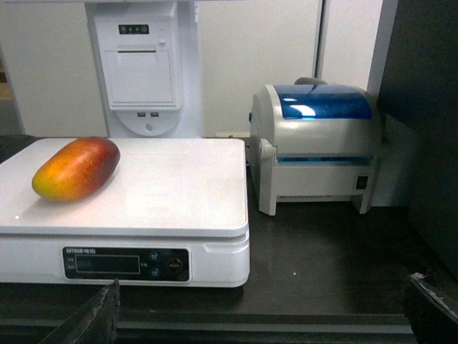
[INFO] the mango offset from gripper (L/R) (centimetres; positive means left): 17.3
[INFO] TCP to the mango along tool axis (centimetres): 26.7
